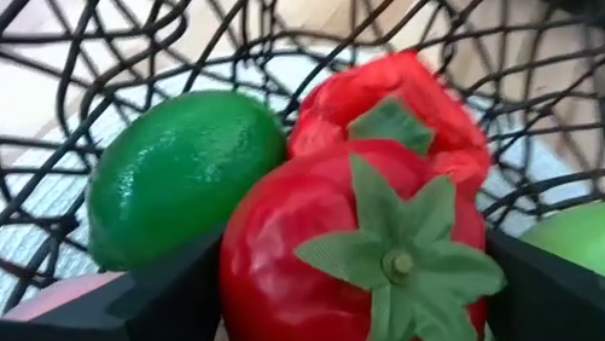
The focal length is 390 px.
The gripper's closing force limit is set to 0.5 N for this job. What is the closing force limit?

The closing force limit is 0.5 N.

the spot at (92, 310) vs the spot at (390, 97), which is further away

The spot at (390, 97).

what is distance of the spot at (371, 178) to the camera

Approx. 8.1 cm.

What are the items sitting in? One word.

Basket

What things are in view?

Fake red tomato, another red item with a green top, green oval objects, black wire basket, gripper

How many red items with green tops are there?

Two

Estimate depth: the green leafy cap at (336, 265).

Approx. 7.3 cm.

